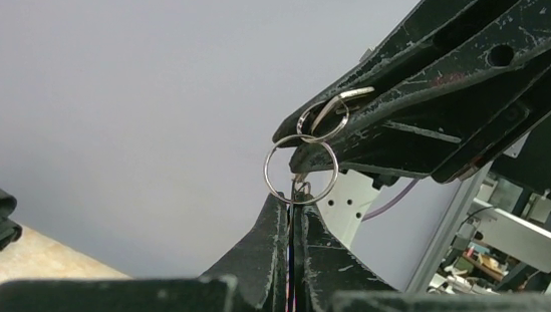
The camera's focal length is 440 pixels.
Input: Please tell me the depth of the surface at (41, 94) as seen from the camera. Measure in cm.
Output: About 80.9 centimeters.
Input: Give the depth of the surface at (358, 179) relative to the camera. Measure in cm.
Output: About 50.3 centimeters.
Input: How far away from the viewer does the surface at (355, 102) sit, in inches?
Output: About 6.0 inches.
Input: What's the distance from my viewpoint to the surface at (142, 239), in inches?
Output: About 32.1 inches.
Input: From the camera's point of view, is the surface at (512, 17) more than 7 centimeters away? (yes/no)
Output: Yes.
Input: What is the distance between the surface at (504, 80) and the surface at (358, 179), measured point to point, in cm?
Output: About 34.3 centimeters.
